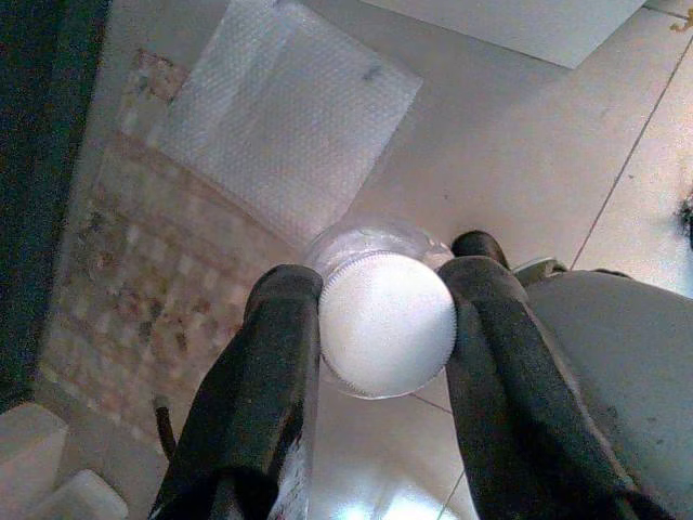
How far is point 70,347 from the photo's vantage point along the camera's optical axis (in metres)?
0.817

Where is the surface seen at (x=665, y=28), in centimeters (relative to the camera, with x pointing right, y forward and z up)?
(36.9, 52.2, 27.4)

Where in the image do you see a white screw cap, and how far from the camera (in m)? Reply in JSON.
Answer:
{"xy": [388, 324], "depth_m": 0.088}

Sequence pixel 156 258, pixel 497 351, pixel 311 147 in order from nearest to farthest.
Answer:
pixel 497 351 → pixel 311 147 → pixel 156 258

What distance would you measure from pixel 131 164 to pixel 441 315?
0.743 meters

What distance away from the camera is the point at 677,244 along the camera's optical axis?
0.551 metres

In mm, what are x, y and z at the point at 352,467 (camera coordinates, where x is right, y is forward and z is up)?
(2, 710, -329)

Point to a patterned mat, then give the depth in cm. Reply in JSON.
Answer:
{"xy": [120, 271], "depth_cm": 75.8}

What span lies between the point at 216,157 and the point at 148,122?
0.416 feet

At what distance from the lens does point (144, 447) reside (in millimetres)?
817

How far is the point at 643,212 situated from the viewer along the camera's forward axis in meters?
0.554

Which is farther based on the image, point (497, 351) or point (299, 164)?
point (299, 164)

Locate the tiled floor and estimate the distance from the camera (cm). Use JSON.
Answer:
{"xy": [510, 140], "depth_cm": 57.4}

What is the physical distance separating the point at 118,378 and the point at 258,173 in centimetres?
47.0

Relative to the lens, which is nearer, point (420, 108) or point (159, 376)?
point (420, 108)

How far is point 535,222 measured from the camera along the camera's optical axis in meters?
0.584

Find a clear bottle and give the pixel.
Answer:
[373, 244]

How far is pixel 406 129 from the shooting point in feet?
1.957

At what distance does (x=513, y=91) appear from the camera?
22.17 inches

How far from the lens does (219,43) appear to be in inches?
24.79

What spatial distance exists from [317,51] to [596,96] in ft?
1.186
